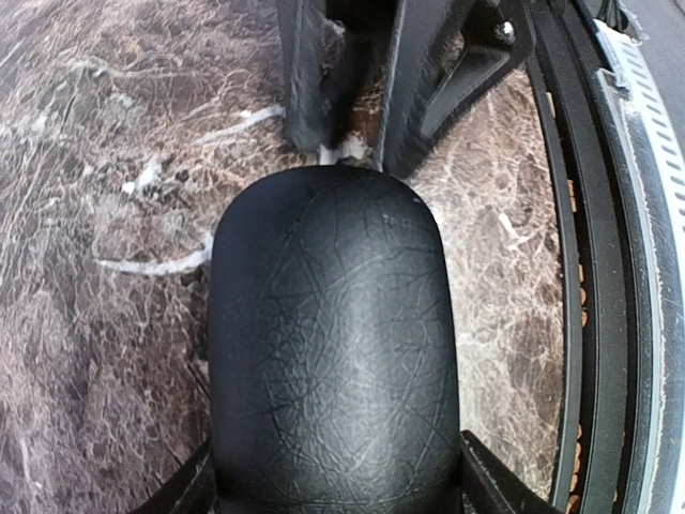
- How far is the spot at pixel 243,112 from me, looking through this camera? [mm] Answer in a sentence.
- The spot at pixel 243,112 sits about 139 millimeters away.
- I need to know which of the spot at pixel 438,463 and the spot at pixel 333,160 is farther from the camera. Tell me briefly.
- Probably the spot at pixel 333,160.
- What is the distance between the camera and the spot at pixel 237,263? [mm] Answer in a sentence.
- Its depth is about 82 millimeters.
